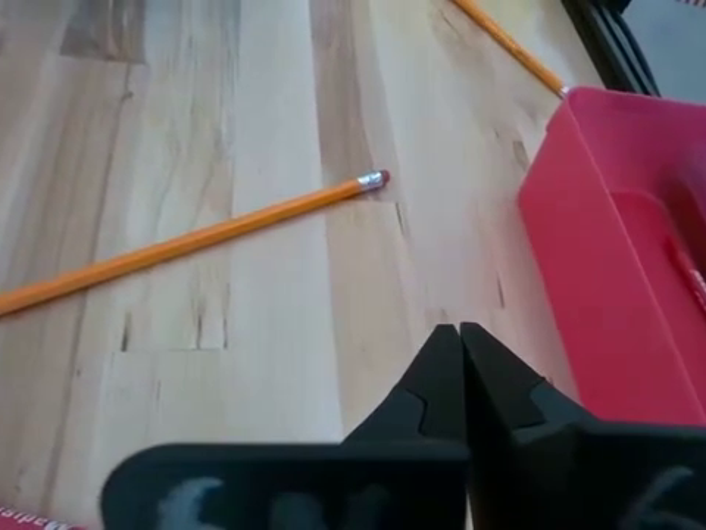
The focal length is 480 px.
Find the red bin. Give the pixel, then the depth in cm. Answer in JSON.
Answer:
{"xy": [686, 280], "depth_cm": 26.1}

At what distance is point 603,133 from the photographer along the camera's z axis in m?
0.250

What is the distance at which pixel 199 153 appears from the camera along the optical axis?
0.802 feet

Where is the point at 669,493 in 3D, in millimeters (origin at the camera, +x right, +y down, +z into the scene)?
(25, 18, 35)

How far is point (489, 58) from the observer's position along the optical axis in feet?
1.114

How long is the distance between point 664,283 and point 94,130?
0.310 m

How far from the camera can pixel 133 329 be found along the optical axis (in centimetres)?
19.4

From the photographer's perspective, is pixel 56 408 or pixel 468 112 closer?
pixel 56 408

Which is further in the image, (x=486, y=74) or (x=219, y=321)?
(x=486, y=74)

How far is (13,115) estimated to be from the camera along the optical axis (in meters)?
0.235

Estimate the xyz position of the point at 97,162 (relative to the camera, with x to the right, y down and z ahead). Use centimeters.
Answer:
(-11.6, -4.7, 23.0)

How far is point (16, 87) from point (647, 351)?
303 mm

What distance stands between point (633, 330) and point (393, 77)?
0.211 meters

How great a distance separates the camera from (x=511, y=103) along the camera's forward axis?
31.8 cm

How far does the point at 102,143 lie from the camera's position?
0.774 ft

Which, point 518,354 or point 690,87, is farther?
point 690,87

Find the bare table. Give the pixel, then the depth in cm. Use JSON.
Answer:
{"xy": [259, 354], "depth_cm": 19.8}

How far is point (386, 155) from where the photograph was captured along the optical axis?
26.9cm

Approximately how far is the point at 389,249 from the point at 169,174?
109mm
